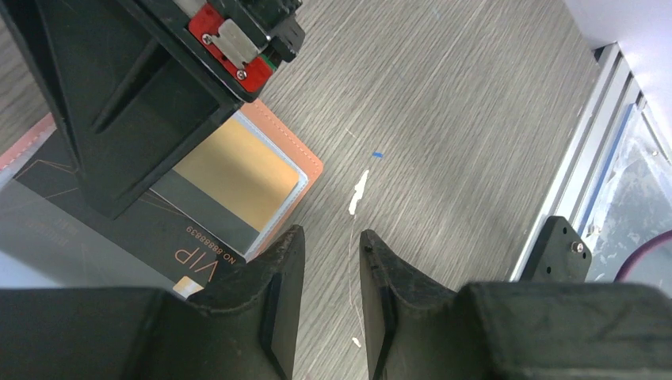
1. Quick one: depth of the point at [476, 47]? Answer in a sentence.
Seen from the camera, the point at [476, 47] lies at a depth of 25.7 centimetres.
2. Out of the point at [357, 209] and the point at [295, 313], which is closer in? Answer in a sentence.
Of the point at [357, 209] and the point at [295, 313], the lower depth value goes to the point at [295, 313].
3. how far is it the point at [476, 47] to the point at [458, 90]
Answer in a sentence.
Between the point at [476, 47] and the point at [458, 90], the distance is 4.1 centimetres.
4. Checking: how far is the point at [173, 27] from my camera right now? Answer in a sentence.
The point at [173, 27] is at a depth of 7.4 centimetres.
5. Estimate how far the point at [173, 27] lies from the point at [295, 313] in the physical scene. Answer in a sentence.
The distance from the point at [295, 313] to the point at [173, 27] is 8.9 centimetres.
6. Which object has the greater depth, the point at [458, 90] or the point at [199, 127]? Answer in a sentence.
When the point at [458, 90] and the point at [199, 127] are compared by camera distance, the farther is the point at [458, 90].
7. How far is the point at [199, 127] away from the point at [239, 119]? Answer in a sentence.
Between the point at [199, 127] and the point at [239, 119], the distance is 6.8 centimetres.
